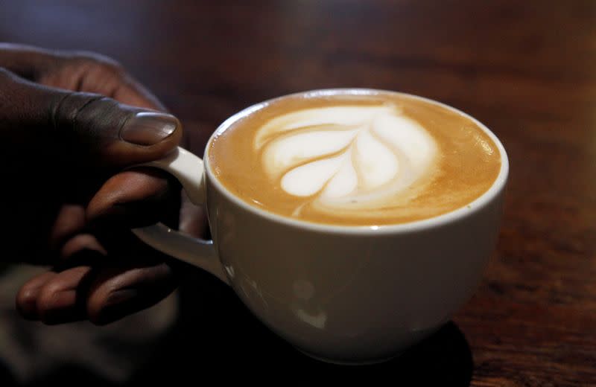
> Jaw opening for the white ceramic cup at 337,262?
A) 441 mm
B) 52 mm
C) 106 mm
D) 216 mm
C
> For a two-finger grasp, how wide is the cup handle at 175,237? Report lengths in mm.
27 mm
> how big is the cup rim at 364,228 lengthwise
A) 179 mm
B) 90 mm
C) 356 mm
B
